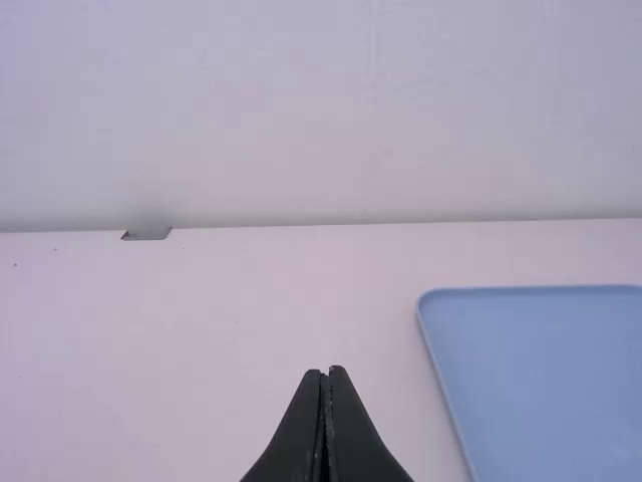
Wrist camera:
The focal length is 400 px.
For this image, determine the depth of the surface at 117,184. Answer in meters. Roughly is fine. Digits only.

0.57

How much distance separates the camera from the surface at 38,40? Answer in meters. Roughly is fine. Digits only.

0.49

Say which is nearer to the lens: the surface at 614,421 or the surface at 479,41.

surface at 614,421

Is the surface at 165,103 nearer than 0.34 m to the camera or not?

No

